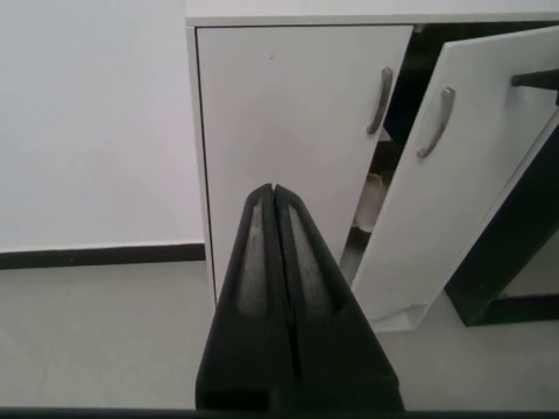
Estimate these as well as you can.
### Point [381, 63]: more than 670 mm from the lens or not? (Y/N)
N.

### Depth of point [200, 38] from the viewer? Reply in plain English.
Looking through the camera, point [200, 38] is about 372 mm away.

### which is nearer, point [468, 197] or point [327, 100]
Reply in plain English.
Comparing how far point [468, 197] and point [327, 100] are from the camera, the nearer is point [327, 100].

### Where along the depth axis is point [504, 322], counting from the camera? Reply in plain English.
The camera sees point [504, 322] at a depth of 1024 mm.

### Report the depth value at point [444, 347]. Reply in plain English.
From the lens, point [444, 347] is about 961 mm away.

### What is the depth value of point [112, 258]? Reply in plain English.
Point [112, 258] is at a depth of 975 mm.

